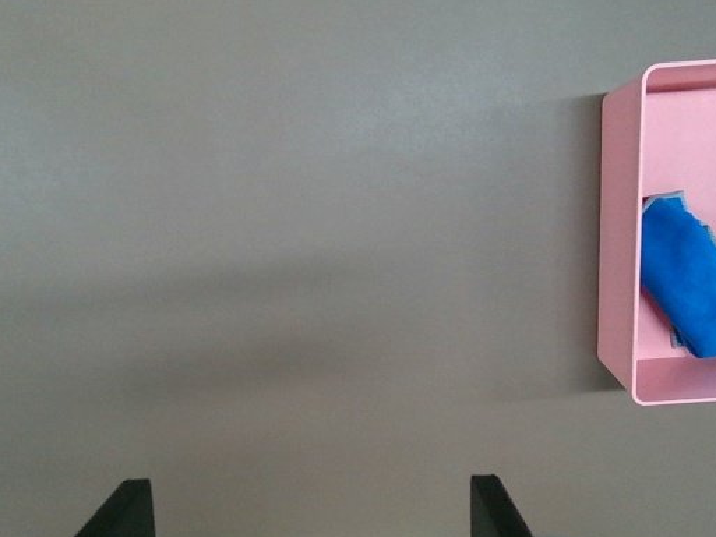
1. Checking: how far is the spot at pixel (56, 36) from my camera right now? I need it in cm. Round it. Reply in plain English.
57 cm from the camera.
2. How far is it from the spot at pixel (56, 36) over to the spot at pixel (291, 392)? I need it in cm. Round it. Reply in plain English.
I get 46 cm.
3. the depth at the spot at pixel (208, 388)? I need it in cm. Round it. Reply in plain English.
The camera is 63 cm from the spot at pixel (208, 388).
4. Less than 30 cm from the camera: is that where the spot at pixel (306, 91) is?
no
